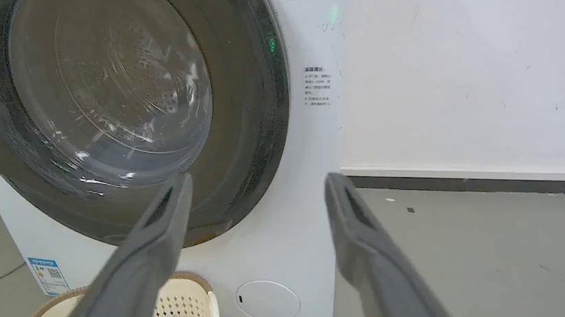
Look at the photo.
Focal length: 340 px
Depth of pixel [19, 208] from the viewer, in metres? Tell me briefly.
Depth: 0.568 m.

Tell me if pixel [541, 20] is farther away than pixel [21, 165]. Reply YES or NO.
YES

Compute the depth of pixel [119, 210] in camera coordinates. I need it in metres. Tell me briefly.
Around 0.506 m.

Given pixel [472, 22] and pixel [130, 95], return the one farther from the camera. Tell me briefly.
Looks like pixel [472, 22].

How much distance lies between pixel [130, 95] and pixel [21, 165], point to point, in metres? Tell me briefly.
Estimated: 0.205 m.

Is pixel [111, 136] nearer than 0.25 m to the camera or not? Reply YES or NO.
NO

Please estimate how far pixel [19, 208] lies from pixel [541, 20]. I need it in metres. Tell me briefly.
Straight line: 1.188 m.

